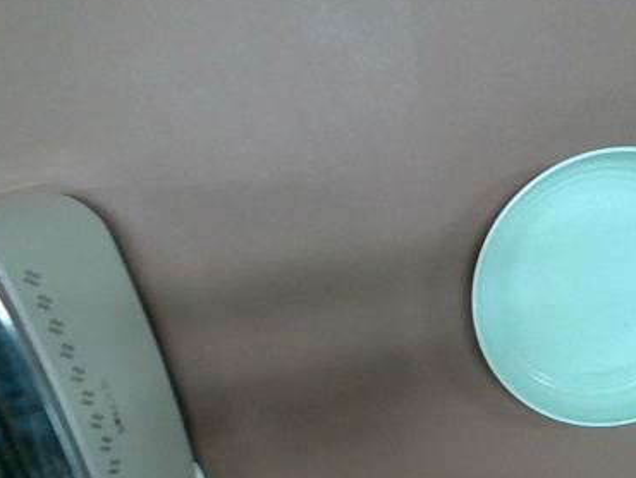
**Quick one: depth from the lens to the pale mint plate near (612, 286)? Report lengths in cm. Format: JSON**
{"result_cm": 47.0}

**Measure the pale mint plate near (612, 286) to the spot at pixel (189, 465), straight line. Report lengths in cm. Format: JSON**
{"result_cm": 33.0}

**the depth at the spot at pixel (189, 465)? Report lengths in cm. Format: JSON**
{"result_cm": 46.8}

